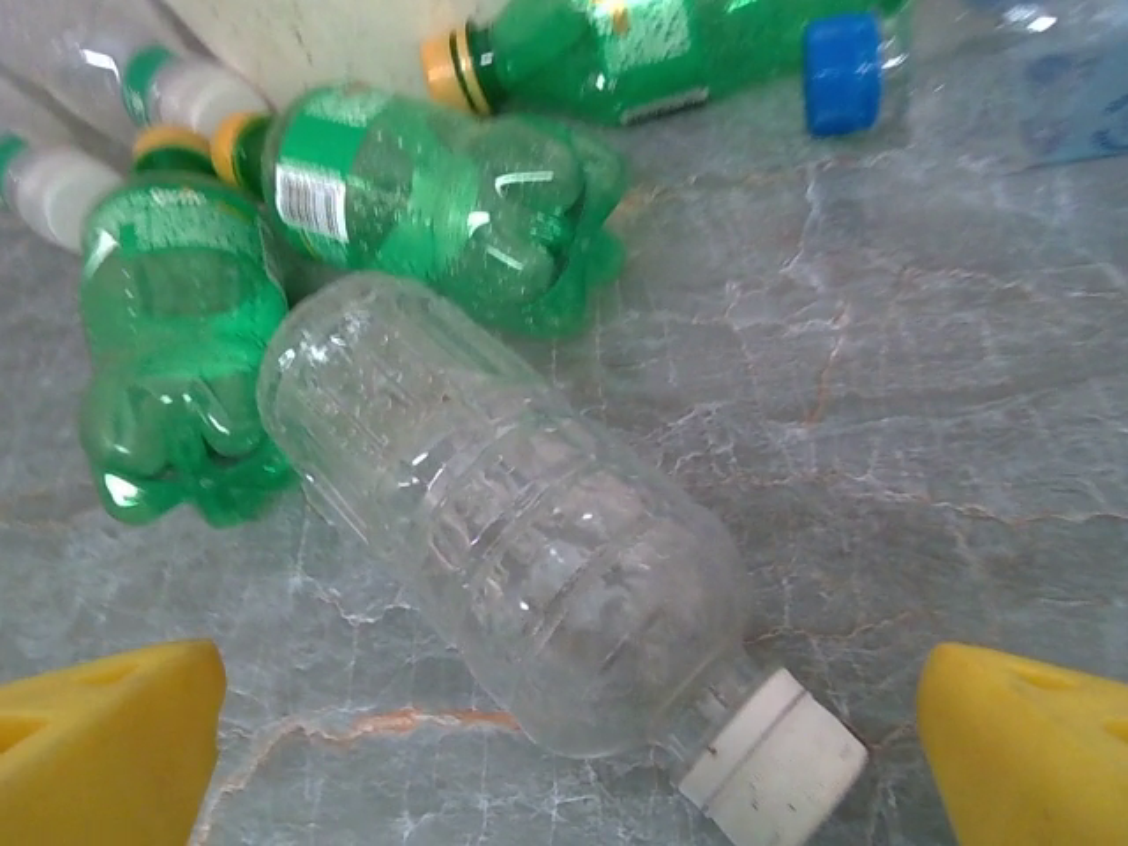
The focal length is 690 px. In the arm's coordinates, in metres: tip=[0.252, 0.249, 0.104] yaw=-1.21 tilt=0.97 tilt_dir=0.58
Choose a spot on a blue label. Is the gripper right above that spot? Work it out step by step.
Blue label: pixel (1070, 89)
Going straight down, the gripper lands at: (639, 702)
Offset right in the image ≈ 0.118 m
Offset up in the image ≈ 0.145 m
Image right, in the arm's axes = (cos(yaw), sin(yaw)) = (cos(-1.21), sin(-1.21)) = (0.353, -0.936)
Image up, in the arm's axes = (-sin(yaw), cos(yaw)) = (0.936, 0.353)
Move = offset right × image right + offset up × image up = 0.118 × (0.353, -0.936) + 0.145 × (0.936, 0.353) = (0.177, -0.059) m
New position = tip + move = (0.252, 0.249) + (0.177, -0.059) = (0.429, 0.190) m
Distance to move = √(0.177² + (-0.059)²) = 0.187 m
Lined up (within 0.02 m)? 0.187 ≥ 0.02, so no
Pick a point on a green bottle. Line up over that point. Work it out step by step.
Green bottle: pixel (182, 300)
Going straight down, the gripper lands at: (639, 702)
Offset right in the image ≈ -0.132 m
Offset up in the image ≈ 0.114 m
Image right, in the arm's axes = (cos(yaw), sin(yaw)) = (cos(-1.21), sin(-1.21)) = (0.353, -0.936)
Image up, in the arm's axes = (-sin(yaw), cos(yaw)) = (0.936, 0.353)
Move = offset right × image right + offset up × image up = -0.132 × (0.353, -0.936) + 0.114 × (0.936, 0.353) = (0.060, 0.164) m
New position = tip + move = (0.252, 0.249) + (0.060, 0.164) = (0.312, 0.413) m
Distance to move = √(0.060² + 0.164²) = 0.175 m
Already lined up (within 0.02 m)? 0.175 ≥ 0.02, so no
